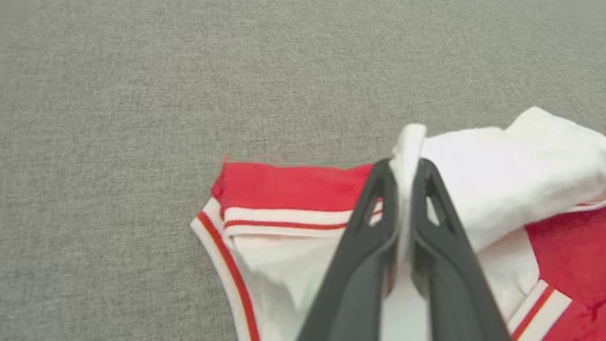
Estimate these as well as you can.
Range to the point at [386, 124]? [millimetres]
Roughly 244 mm from the viewpoint.
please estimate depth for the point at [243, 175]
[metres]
The point at [243, 175] sits about 0.204 m away.
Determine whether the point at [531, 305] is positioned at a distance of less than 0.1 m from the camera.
no
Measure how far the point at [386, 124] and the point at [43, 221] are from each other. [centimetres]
That's roughly 17.1 cm.
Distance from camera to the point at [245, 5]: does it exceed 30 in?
no
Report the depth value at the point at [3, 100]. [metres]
I'd estimate 0.235 m.
